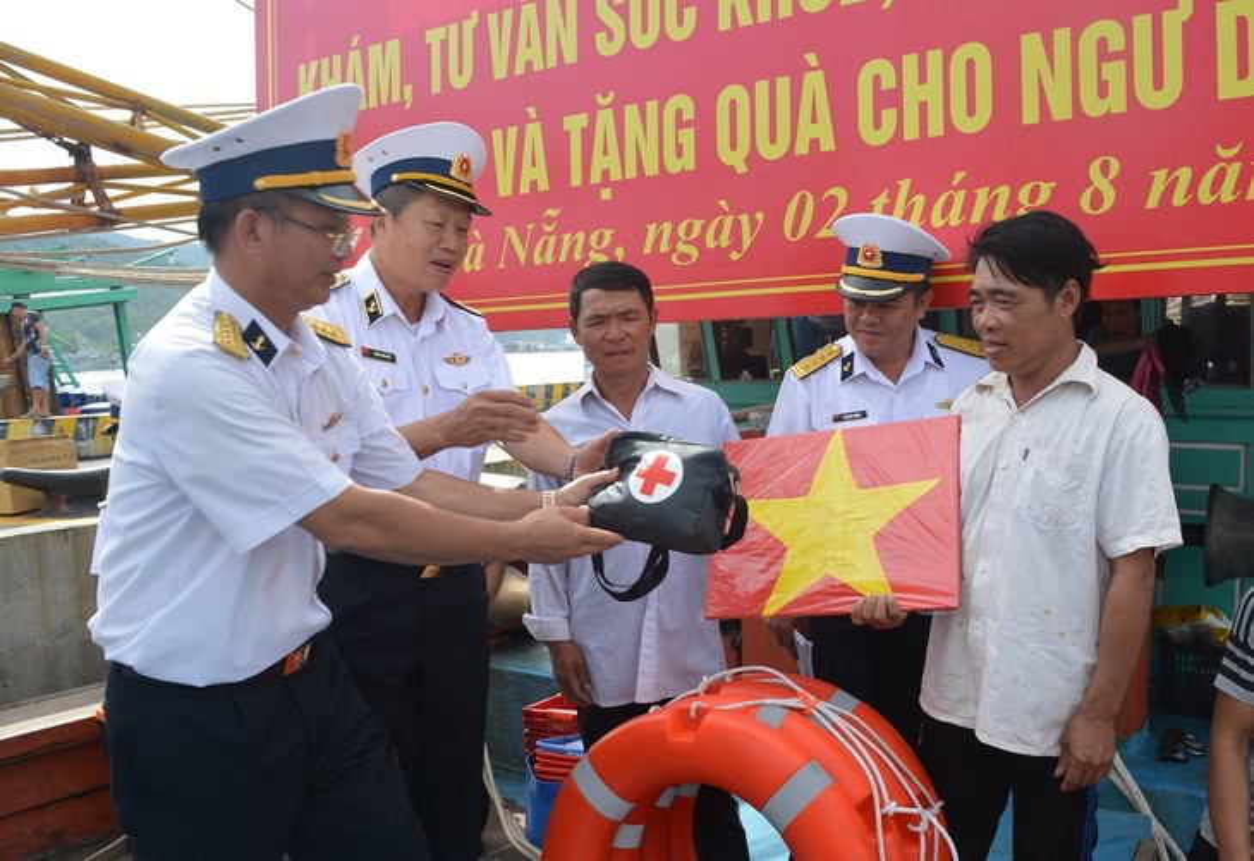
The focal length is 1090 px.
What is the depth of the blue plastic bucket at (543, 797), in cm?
373.0
